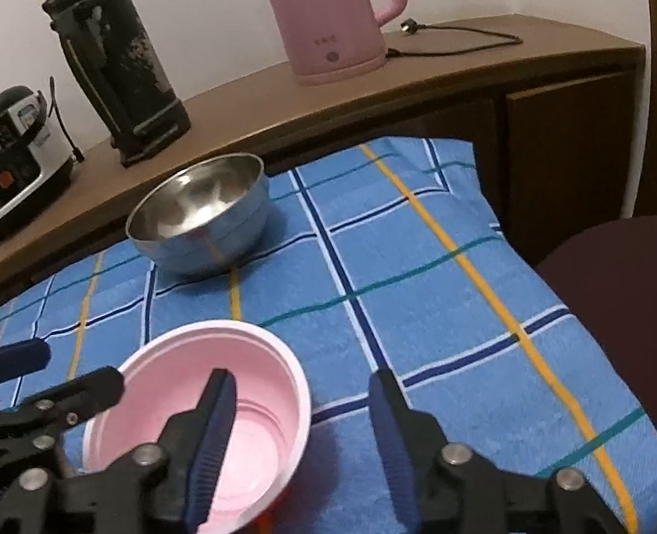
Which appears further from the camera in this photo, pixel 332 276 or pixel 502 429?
pixel 332 276

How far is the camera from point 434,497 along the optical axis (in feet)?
0.220

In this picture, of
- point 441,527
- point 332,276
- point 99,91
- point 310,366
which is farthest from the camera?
point 99,91

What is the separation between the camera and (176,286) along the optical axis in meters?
0.315

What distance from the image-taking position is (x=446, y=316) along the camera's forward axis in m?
0.224

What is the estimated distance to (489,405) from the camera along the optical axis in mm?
173

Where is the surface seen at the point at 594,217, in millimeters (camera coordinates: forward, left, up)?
(625, -514, 98)

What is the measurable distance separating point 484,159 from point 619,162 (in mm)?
343

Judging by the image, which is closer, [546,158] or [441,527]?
[441,527]

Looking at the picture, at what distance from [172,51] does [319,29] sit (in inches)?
14.73

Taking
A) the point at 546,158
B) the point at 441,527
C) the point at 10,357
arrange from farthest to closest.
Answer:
the point at 546,158
the point at 10,357
the point at 441,527

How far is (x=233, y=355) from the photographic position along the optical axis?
0.197 meters

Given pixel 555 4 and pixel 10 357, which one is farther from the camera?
pixel 555 4

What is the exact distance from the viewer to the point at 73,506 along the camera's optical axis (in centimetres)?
5.7

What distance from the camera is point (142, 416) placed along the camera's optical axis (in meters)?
0.184

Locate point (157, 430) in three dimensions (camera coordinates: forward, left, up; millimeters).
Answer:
(188, 93, -90)

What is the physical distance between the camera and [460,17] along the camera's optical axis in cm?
72.4

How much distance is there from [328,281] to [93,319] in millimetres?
222

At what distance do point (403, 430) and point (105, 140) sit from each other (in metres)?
0.841

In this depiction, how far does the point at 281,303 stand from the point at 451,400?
5.26 inches

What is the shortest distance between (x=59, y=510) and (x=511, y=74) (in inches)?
22.14

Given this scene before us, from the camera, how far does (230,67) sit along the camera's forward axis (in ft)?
2.304

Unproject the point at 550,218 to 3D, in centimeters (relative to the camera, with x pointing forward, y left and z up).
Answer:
(57.8, -37.1, 8.3)
